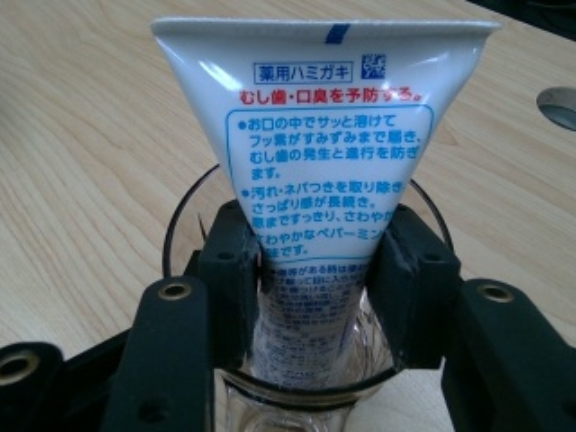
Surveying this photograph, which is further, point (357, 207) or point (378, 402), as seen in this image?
point (378, 402)

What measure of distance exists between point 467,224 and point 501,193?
1.37 inches

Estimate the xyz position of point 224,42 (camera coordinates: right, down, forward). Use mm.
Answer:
(-12, -32, 72)

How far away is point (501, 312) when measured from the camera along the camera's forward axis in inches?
2.61

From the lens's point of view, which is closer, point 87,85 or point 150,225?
point 150,225

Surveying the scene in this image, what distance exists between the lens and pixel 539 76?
304 mm

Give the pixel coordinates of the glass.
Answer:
(193, 220)

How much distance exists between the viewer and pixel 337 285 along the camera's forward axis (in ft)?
0.29

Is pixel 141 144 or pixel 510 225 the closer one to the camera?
pixel 510 225

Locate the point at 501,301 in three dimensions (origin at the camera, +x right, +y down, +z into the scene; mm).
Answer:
(37, 15, 69)

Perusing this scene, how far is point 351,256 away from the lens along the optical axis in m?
0.09

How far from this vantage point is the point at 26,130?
273 millimetres

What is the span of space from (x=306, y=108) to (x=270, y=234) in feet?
0.09

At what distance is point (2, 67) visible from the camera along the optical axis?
316mm

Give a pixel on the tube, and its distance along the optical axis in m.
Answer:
[323,135], 0.078 m

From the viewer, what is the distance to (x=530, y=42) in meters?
0.33

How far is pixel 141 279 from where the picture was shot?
207 mm

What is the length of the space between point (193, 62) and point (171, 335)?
0.05 m

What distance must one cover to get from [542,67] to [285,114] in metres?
0.32
